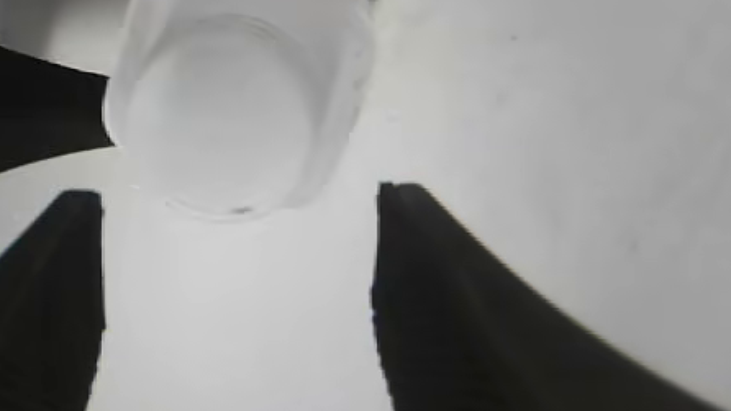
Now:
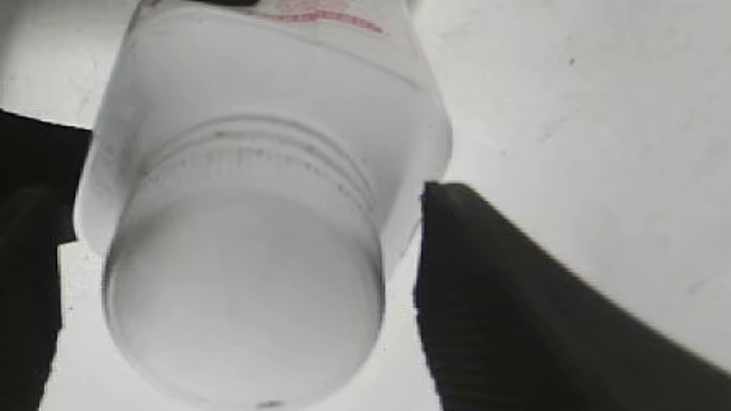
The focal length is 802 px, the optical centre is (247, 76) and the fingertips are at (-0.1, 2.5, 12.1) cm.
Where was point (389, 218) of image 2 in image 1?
[331, 97]
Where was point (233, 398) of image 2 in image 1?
[212, 204]
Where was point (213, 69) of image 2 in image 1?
out of view
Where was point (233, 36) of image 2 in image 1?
out of view
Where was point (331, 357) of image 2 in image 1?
[282, 168]
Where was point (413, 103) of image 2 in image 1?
[349, 12]
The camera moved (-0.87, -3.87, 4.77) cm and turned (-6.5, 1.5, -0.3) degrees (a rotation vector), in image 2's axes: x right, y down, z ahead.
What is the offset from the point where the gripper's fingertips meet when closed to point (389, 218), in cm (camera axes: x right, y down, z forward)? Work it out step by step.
Same point in image 1: (331, 97)
Lens distortion: small
Without the rotation = (331, 97) rotated by (6.5, -1.5, 0.3) degrees = (310, 6)
Shift in y = 6 - 218 = -212 px
Pixels from centre = 6 - 76 = -70 px
Depth = (focal length * move down - pixels from centre * move ahead) / shift = (802 * (-3.87) - (-70) * 4.77) / (-212) = (-3103.74 - (-333.9)) / (-212) = -2769.84 / (-212) = 13.1 cm
Right of the camera = (x - centre x) * depth / focal length = (389 - 247) * 13.1 / 802 = 2.3 cm
Down from the camera = (y - centre y) * depth / focal length = (218 - 76) * 13.1 / 802 = 2.3 cm
Offset = (right, down, depth) - fingertips = (2.3, 2.3, 13.1) - (-0.1, 2.5, 12.1) = (2.4, -0.2, 1.0) cm
Would closing now pinch that exact spot? maybe
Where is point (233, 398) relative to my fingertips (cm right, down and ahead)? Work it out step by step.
Same point in image 1: (212, 204)
Lens distortion: small
Without the rotation = (212, 204) rotated by (6.5, -1.5, 0.3) degrees = (191, 112)
Shift in y = 112 - 398 = -286 px
Pixels from centre = 112 - 76 = 36 px
Depth = (focal length * move down - pixels from centre * move ahead) / shift = (802 * (-3.87) - 36 * 4.77) / (-286) = (-3103.74 - 171.72) / (-286) = -3275.46 / (-286) = 11.5 cm
Right of the camera = (x - centre x) * depth / focal length = (233 - 247) * 11.5 / 802 = -0.2 cm
Down from the camera = (y - centre y) * depth / focal length = (398 - 76) * 11.5 / 802 = 4.6 cm
Offset = (right, down, depth) - fingertips = (-0.2, 4.6, 11.5) - (-0.1, 2.5, 12.1) = (-0.1, 2.1, -0.6) cm
Would closing now pinch that exact spot? maybe
